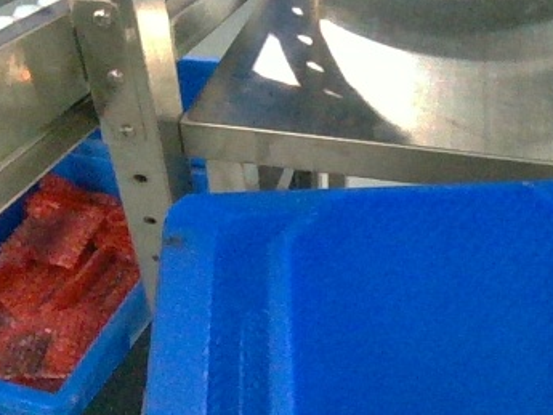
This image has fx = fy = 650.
Which is the closer of the two, the surface at (492,10) or the surface at (109,236)? Reply in plain English.
=> It's the surface at (492,10).
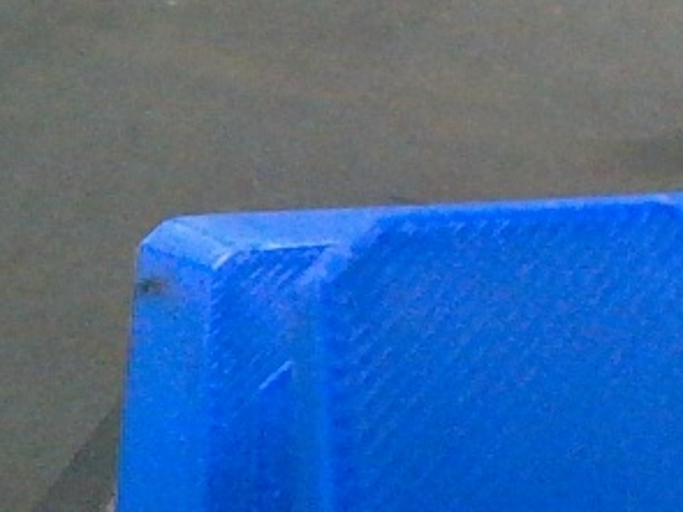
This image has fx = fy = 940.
Which is the closer of the two, the surface at (72,246) or the surface at (538,52)? Reply in plain English.
=> It's the surface at (72,246).
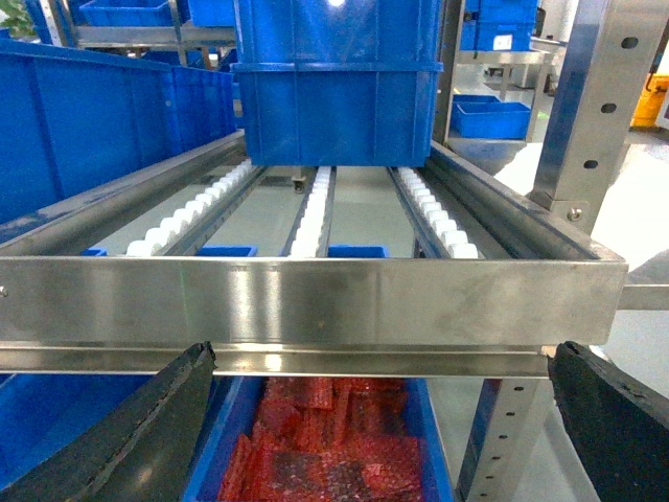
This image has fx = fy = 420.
Which is the closer of the two, the surface at (405,104) or the surface at (93,212)? Reply in plain English.
=> It's the surface at (93,212).
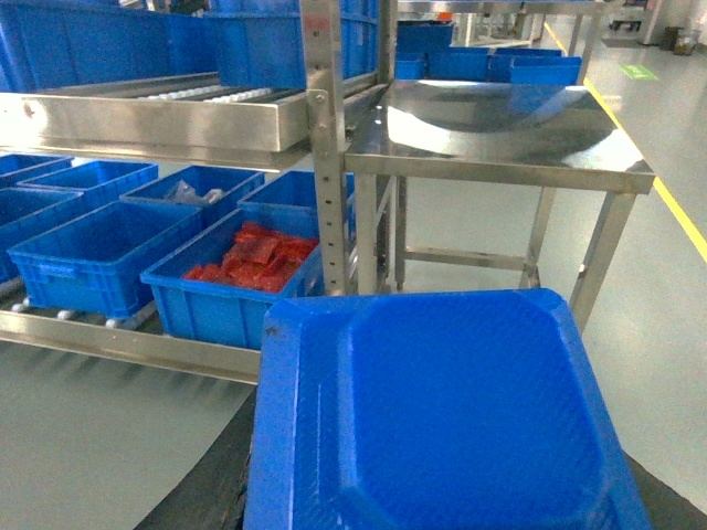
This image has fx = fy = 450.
Which is the closer of the two, the surface at (535,266) or the surface at (107,137)? Reply in plain English.
=> It's the surface at (107,137).
